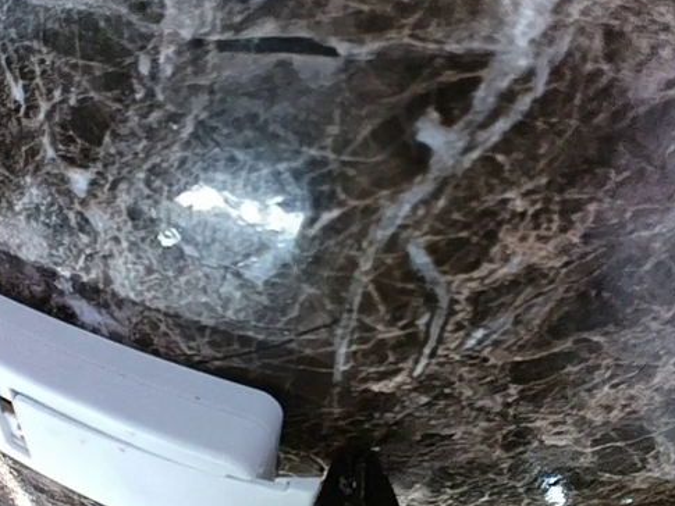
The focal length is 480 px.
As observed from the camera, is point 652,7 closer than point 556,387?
Yes

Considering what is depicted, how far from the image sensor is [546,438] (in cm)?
8.3

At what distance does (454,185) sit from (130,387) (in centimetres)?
6.6

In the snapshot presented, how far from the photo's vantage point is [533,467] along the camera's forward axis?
0.289ft

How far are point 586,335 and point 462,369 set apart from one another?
22 millimetres

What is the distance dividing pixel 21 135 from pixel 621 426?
0.420ft

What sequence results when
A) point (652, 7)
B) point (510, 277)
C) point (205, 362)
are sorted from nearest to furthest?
point (652, 7) < point (510, 277) < point (205, 362)

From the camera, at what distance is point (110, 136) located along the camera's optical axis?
0.07 m

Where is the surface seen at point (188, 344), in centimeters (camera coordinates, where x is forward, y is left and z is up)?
(8.8, 2.9, -1.8)

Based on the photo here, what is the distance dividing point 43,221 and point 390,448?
0.08 m

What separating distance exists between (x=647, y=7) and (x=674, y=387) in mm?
68

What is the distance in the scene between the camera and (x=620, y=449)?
0.269 ft

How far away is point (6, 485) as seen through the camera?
163 mm

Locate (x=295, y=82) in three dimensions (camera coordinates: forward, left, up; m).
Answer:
(0.061, 0.006, 0.023)

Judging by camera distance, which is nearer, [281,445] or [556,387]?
[556,387]

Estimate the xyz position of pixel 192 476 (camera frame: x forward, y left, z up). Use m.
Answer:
(0.075, 0.026, -0.039)

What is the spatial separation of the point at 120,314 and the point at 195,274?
0.90 inches

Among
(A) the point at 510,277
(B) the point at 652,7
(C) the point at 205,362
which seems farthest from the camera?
(C) the point at 205,362

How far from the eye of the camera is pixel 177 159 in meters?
0.07

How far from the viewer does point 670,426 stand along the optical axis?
0.253 feet

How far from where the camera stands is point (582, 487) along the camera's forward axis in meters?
0.09

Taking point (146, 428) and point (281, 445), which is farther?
point (281, 445)

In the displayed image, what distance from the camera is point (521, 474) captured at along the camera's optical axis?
90 mm
